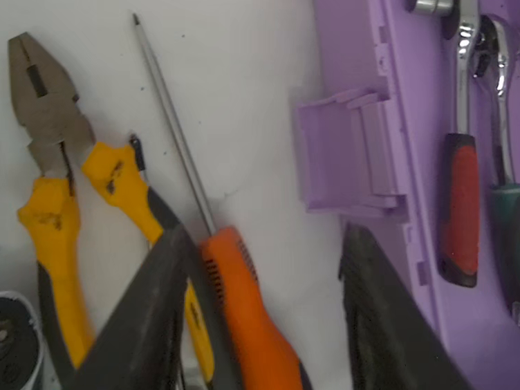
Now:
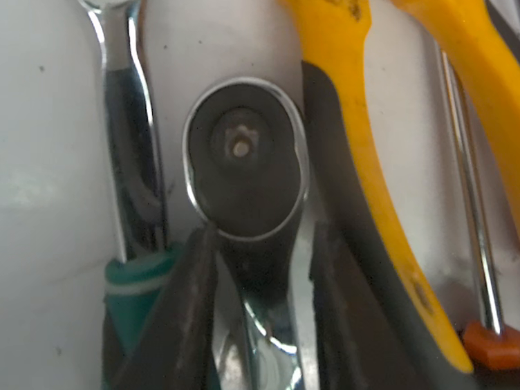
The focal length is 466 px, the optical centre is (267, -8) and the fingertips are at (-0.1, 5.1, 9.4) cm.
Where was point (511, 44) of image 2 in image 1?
[166, 223]
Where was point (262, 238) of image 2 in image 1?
out of view
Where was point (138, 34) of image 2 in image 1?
out of view
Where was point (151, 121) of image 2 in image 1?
out of view
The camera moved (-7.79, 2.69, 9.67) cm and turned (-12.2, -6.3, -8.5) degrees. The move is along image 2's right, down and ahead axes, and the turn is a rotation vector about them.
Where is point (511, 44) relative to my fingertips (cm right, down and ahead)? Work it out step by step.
Same point in image 1: (166, 223)
Lens distortion: small
With the camera's turn undone = (166, 223) rotated by (12.2, 6.3, 8.5) degrees = (201, 95)
Parallax in x = 201 - 511 = -310 px
Pixels from centre = 201 - 267 = -66 px
Depth = (focal length × move right - pixels from centre × move ahead) / parallax = (466 × (-7.79) - (-66) × 9.67) / (-310) = (-3630.14 - (-638.22)) / (-310) = -2991.92 / (-310) = 9.7 cm
Right of the camera = (x - centre x) × depth / focal length = (511 - 267) × 9.7 / 466 = 5.1 cm
Down from the camera = (y - centre y) × depth / focal length = (44 - (-8)) × 9.7 / 466 = 1.1 cm
Offset = (right, down, depth) - fingertips = (5.1, 1.1, 9.7) - (-0.1, 5.1, 9.4) = (5.2, -4.0, 0.3) cm
Would closing now pinch that exact spot? no
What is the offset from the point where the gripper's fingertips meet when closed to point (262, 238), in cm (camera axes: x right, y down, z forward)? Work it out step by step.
Same point in image 1: out of view, so can't triangulate
Estimated depth ≈ 9.4 cm
Right of the camera ≈ -0.1 cm
Down from the camera ≈ 4.7 cm
Offset = (right, down, depth) - fingertips = (-0.1, 4.7, 9.4) - (-0.1, 5.1, 9.4) = (0.0, -0.4, 0.0) cm
Would closing now pinch that exact spot? yes
